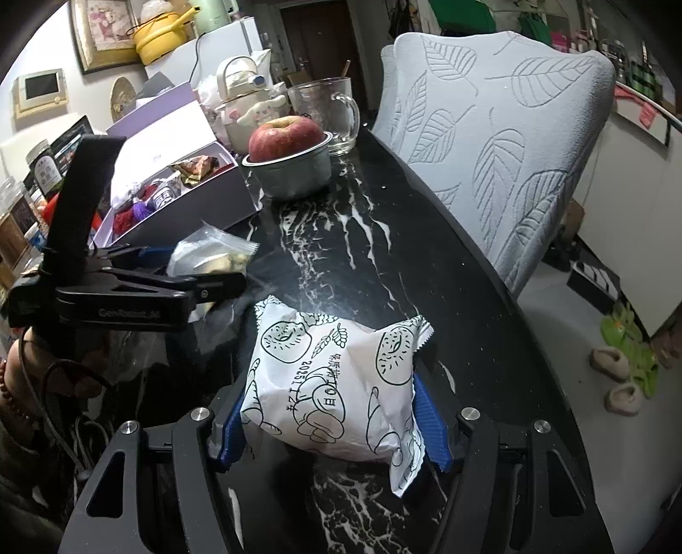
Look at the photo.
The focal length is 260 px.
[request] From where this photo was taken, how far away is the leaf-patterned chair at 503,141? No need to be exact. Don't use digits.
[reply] Twenty-four centimetres
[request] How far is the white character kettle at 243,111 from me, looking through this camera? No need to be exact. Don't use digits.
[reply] Thirty-four centimetres
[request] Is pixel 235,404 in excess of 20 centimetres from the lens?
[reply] No
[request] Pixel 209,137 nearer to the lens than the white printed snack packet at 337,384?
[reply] No
